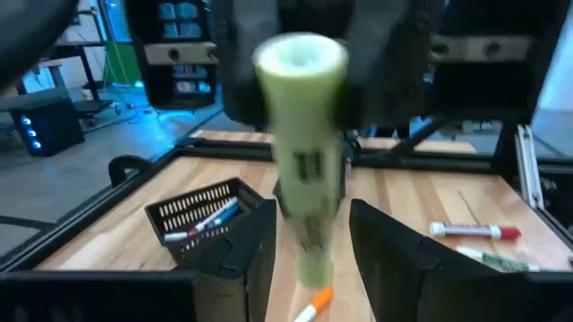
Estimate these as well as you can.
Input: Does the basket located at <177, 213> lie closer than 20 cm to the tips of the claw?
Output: no
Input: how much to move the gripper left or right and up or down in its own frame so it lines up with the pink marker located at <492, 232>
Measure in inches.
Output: Move 11 in right and 7 in down.
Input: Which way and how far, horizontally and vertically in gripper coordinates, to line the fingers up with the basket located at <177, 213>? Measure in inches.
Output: Shift 7 in left and 7 in down.
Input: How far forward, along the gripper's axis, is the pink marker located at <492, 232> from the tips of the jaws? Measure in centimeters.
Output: Around 26 cm forward.
